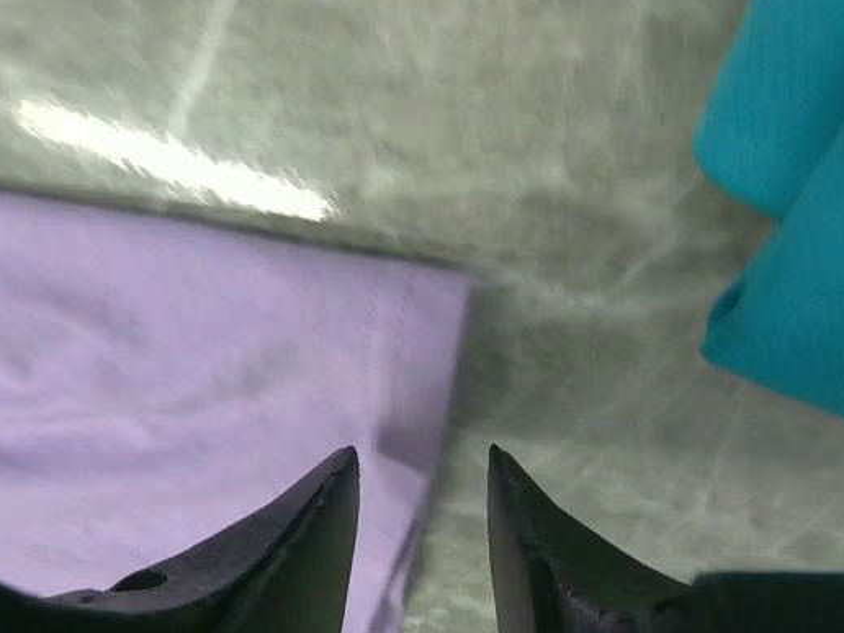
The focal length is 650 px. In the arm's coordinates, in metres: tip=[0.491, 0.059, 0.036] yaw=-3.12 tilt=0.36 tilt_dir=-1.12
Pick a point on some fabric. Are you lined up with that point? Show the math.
Fabric: at (835, 318)
Going straight down, the gripper lands at: (433, 421)
Offset right in the image ≈ 0.068 m
Offset up in the image ≈ 0.053 m
Image right, in the arm's axes = (cos(yaw), sin(yaw)) = (cos(-3.12), sin(-3.12)) = (-1.000, -0.022)
Image up, in the arm's axes = (-sin(yaw), cos(yaw)) = (0.022, -1.000)
Move = offset right × image right + offset up × image up = 0.068 × (-1.000, -0.022) + 0.053 × (0.022, -1.000) = (-0.067, -0.054) m
Goal = tip + move = (0.491, 0.059) + (-0.067, -0.054) = (0.424, 0.005) m
Distance to move = √((-0.067)² + (-0.054)²) = 0.086 m
Lined up (within 0.02 m)? 0.086 ≥ 0.02, so no
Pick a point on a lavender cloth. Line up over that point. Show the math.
Lavender cloth: at (126, 378)
Going straight down, the gripper lands at: (433, 421)
Offset right in the image ≈ -0.081 m
Offset up in the image ≈ 0.008 m
Image right, in the arm's axes = (cos(yaw), sin(yaw)) = (cos(-3.12), sin(-3.12)) = (-1.000, -0.022)
Image up, in the arm's axes = (-sin(yaw), cos(yaw)) = (0.022, -1.000)
Move = offset right × image right + offset up × image up = -0.081 × (-1.000, -0.022) + 0.008 × (0.022, -1.000) = (0.081, -0.006) m
Goal = tip + move = (0.491, 0.059) + (0.081, -0.006) = (0.572, 0.053) m
Distance to move = √(0.081² + (-0.006)²) = 0.081 m
Already lined up (within 0.02 m)? 0.081 ≥ 0.02, so no
